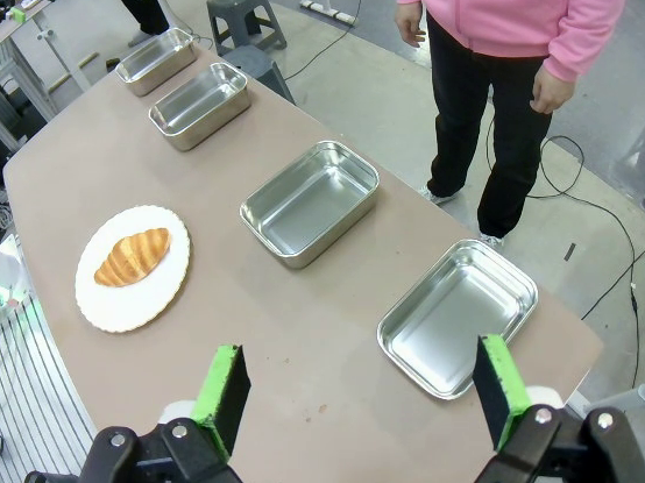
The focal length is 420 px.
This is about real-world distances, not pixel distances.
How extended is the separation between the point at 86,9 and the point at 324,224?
4250 millimetres

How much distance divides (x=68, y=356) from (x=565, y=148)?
6.509 ft

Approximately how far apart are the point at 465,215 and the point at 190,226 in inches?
48.40

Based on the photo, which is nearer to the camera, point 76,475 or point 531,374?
point 531,374

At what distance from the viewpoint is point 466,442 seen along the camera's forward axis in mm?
437

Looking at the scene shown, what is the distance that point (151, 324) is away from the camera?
0.58m

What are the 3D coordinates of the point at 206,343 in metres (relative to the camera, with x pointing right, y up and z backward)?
(-0.160, -0.141, -0.553)

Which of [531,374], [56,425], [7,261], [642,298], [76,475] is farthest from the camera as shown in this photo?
[642,298]

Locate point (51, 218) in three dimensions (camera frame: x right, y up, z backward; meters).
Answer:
(-0.551, 0.045, -0.729)

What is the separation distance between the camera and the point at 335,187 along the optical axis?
2.120 feet

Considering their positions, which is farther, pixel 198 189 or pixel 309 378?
pixel 198 189

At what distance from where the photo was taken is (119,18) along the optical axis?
2962 mm

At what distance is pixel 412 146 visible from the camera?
1.83 meters

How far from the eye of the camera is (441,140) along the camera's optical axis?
4.416 ft

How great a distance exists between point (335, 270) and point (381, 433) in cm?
22.7

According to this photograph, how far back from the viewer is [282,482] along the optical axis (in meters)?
0.45

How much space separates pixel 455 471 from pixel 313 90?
80.19 inches

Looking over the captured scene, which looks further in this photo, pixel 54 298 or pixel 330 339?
pixel 54 298

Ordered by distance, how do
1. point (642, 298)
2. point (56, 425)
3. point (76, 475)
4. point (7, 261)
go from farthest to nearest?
point (642, 298) → point (7, 261) → point (56, 425) → point (76, 475)

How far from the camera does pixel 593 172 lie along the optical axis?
5.211ft

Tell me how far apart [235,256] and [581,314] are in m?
1.32

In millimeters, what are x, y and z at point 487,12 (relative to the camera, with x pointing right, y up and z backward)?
(308, 434, -666)

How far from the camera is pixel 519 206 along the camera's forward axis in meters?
1.32
